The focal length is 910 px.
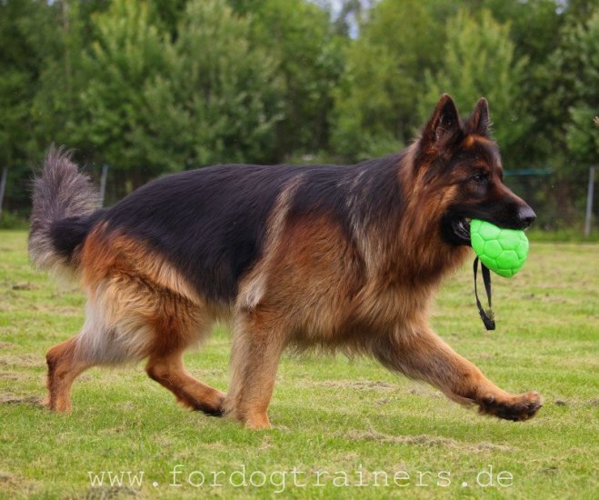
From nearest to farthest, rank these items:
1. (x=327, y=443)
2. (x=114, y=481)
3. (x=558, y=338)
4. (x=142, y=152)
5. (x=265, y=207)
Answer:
(x=114, y=481) → (x=327, y=443) → (x=265, y=207) → (x=558, y=338) → (x=142, y=152)

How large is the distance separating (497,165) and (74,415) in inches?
128

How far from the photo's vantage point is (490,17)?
110ft

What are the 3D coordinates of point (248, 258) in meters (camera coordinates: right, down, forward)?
(-0.35, 0.06, 6.18)

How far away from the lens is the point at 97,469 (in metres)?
4.61

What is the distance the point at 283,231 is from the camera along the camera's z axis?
6.05 m

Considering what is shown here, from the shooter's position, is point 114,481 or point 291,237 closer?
point 114,481

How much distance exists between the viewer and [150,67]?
33.1 meters

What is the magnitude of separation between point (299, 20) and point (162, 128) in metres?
9.36

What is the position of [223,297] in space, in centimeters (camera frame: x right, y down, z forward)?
(-53, 33, 632)

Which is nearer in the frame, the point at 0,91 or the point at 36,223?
the point at 36,223

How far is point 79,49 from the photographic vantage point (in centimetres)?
3662

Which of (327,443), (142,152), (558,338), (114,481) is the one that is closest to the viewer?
(114,481)

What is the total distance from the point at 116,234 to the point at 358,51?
32583 mm

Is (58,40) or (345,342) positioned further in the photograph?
(58,40)

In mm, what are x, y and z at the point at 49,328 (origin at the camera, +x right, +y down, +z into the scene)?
(-2750, 865, 9992)

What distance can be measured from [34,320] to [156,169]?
2244 cm

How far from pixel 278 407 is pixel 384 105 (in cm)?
3074

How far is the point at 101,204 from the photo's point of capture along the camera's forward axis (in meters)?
7.48

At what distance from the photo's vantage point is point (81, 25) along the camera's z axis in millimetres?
37656

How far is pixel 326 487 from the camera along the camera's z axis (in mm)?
4328

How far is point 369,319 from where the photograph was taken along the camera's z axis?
600 centimetres

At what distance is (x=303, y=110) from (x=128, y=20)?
7.92 meters
